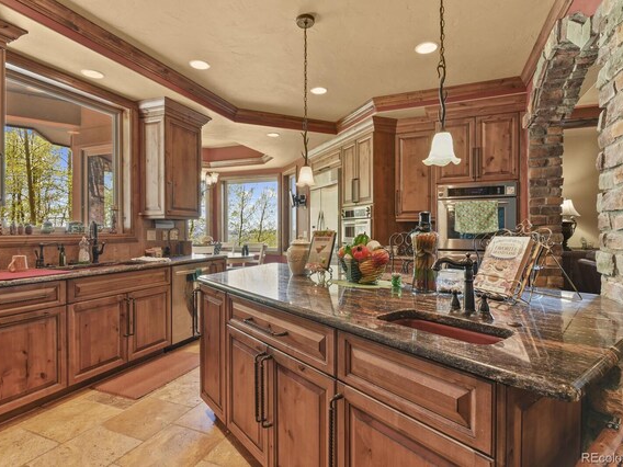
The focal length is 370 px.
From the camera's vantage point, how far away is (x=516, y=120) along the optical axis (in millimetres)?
3681

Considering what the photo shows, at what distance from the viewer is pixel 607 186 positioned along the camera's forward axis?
1489mm

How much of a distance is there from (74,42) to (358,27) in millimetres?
1979

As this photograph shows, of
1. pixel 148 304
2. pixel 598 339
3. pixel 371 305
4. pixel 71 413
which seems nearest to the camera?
pixel 598 339

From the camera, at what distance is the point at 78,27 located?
2.45 metres

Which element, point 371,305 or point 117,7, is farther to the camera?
point 117,7

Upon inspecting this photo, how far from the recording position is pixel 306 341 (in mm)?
1340

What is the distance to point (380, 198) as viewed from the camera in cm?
435

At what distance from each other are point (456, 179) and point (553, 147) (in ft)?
3.06

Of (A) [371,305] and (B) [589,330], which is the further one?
(A) [371,305]

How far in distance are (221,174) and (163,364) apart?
15.9 ft

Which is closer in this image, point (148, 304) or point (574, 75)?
point (574, 75)

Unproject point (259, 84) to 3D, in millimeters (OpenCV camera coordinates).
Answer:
(-525, -1490, 3655)

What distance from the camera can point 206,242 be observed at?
19.1ft

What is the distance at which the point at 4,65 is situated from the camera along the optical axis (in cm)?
235

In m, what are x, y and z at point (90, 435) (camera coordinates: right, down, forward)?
(-1.27, 1.16, 2.06)

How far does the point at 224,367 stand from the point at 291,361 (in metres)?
0.67

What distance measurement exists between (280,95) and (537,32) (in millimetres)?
2348

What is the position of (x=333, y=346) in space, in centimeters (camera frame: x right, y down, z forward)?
(7, 38, 122)

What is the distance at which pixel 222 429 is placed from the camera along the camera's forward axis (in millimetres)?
2154

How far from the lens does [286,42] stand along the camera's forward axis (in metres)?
2.84

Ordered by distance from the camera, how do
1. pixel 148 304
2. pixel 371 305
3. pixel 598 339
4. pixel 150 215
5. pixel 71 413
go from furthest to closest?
pixel 150 215
pixel 148 304
pixel 71 413
pixel 371 305
pixel 598 339

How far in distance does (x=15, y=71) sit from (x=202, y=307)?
7.71 ft
